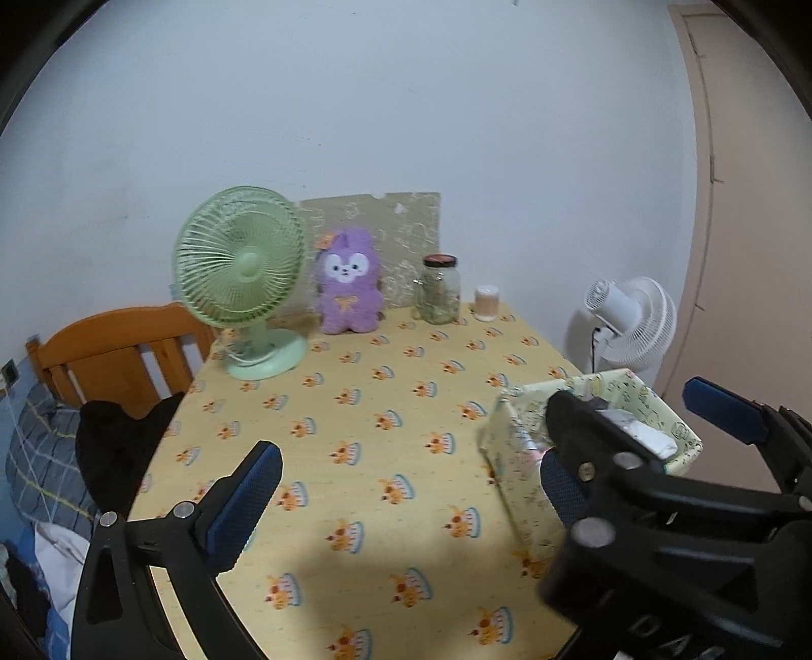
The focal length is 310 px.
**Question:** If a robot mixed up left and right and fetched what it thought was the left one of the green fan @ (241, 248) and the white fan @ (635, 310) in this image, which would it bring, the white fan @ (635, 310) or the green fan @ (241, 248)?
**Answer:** the white fan

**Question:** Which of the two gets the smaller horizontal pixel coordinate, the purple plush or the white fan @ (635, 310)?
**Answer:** the purple plush

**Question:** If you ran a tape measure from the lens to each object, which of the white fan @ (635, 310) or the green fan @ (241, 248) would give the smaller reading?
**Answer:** the green fan

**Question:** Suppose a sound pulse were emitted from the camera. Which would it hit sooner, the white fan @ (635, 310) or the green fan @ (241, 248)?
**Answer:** the green fan

